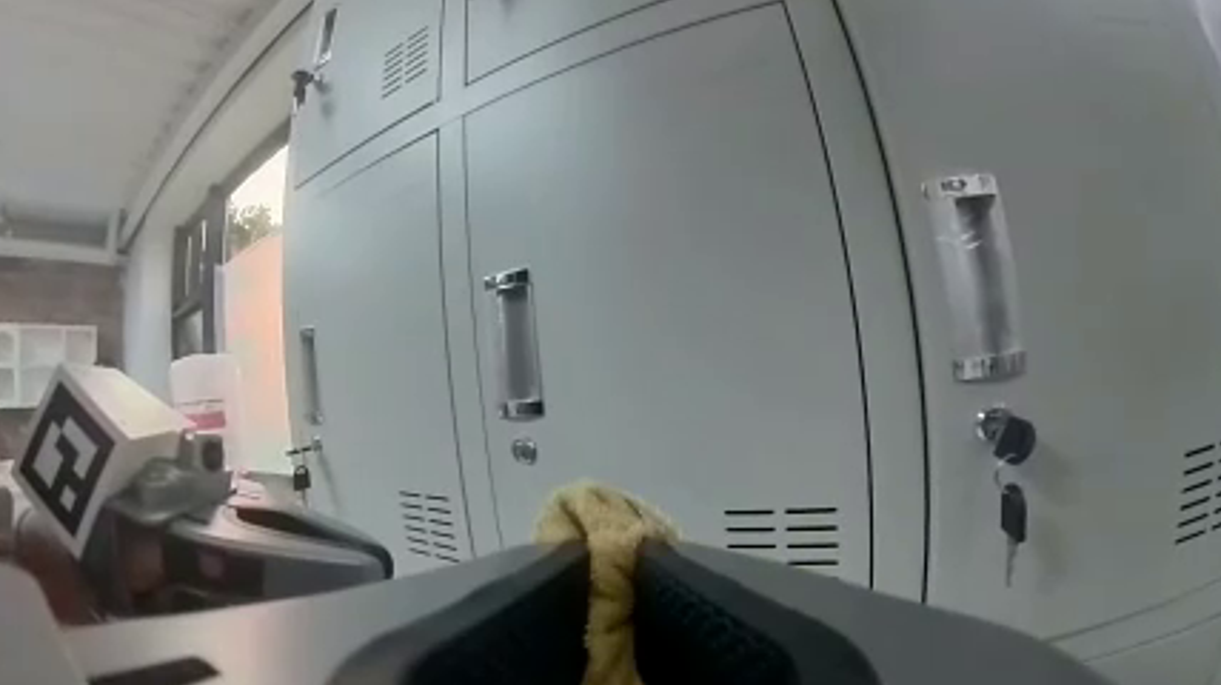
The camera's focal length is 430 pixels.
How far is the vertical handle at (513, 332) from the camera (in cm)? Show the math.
Actual size: about 10.7 cm
Opposite edges: (506, 273), (523, 417)
Apparent size = sqrt((523 - 506)^2 + (417 - 273)^2) = 145 px
Distance = focal length * actual size / apparent size = 430 * 10.7 / 145 = 31.7 cm
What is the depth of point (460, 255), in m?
0.332
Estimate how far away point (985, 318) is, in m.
0.184
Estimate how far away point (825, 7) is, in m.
0.221
